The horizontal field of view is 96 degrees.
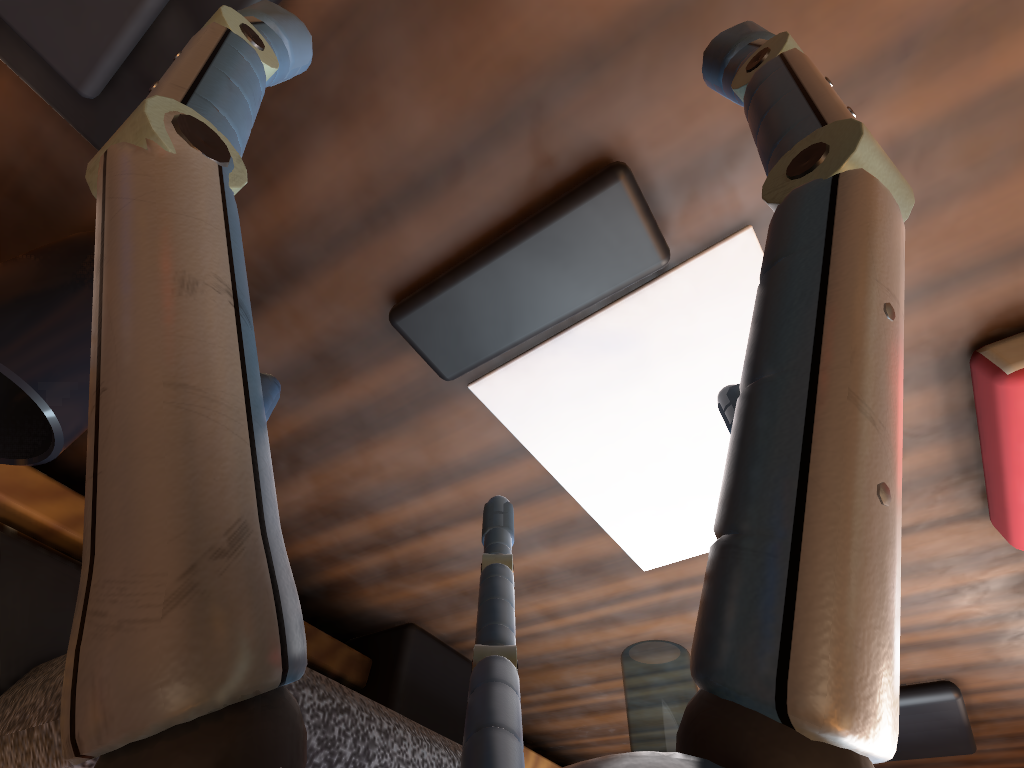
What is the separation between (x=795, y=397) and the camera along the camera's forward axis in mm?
47

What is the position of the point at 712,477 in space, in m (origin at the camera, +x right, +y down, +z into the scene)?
(0.127, 0.059, 0.294)

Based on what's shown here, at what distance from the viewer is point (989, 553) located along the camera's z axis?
0.33m

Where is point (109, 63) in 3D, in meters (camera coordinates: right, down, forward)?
(-0.145, -0.115, 0.167)

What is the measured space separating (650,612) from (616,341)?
11.29 inches

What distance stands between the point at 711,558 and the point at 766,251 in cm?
4.2

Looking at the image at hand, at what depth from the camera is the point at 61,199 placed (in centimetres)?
21.5

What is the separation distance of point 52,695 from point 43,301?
0.573 feet

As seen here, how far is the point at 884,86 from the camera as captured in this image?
16.9cm

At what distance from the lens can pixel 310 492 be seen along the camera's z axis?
335 mm

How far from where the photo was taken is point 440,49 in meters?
0.17

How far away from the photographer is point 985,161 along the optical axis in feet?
0.59

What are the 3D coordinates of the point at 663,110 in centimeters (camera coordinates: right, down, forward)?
(5.8, -10.5, 17.8)

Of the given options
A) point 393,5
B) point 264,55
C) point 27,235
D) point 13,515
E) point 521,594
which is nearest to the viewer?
point 264,55

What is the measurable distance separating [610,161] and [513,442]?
0.550 feet

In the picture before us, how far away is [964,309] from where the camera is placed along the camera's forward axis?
21.8 cm

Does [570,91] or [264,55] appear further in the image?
[570,91]

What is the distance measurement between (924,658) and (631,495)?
36.4 cm

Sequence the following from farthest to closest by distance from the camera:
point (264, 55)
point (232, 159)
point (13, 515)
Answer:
point (13, 515) > point (264, 55) > point (232, 159)

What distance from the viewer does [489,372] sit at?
0.26 metres

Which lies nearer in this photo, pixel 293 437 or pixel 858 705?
pixel 858 705

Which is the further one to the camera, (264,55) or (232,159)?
(264,55)

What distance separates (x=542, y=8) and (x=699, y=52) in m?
0.06
